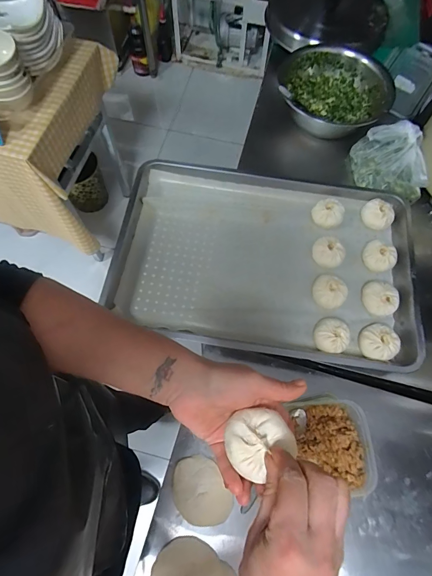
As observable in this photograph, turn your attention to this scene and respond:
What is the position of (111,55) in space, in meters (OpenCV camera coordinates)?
(-0.349, -0.774, 1.110)

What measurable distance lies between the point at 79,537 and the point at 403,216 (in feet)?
2.538

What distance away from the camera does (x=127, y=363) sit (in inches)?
12.86

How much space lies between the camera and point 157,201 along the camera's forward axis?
73.9 centimetres

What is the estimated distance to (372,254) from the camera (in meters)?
0.678

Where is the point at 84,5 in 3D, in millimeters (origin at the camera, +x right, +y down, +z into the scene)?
(-674, -1448, 1712)

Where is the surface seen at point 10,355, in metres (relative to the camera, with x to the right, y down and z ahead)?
(-0.163, 0.053, 0.264)

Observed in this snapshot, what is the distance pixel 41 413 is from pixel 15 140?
0.915 m

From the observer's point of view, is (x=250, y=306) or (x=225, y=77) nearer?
(x=250, y=306)

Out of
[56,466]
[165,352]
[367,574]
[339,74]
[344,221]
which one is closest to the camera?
[56,466]

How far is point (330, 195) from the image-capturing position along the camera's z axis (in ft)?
2.451

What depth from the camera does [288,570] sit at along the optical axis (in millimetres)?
222

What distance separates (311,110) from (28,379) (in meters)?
0.838

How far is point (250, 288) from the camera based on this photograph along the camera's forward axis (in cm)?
67.7

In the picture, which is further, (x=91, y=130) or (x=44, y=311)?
(x=91, y=130)

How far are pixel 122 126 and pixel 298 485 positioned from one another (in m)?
2.156

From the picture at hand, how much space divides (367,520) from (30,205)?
1.241 m

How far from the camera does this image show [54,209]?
110.3 cm

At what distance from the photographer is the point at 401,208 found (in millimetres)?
728

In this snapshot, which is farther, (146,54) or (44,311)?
(146,54)

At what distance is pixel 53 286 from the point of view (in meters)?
0.355

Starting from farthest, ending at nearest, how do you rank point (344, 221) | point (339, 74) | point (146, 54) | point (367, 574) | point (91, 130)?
point (146, 54)
point (91, 130)
point (339, 74)
point (344, 221)
point (367, 574)

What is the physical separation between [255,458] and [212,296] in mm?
389
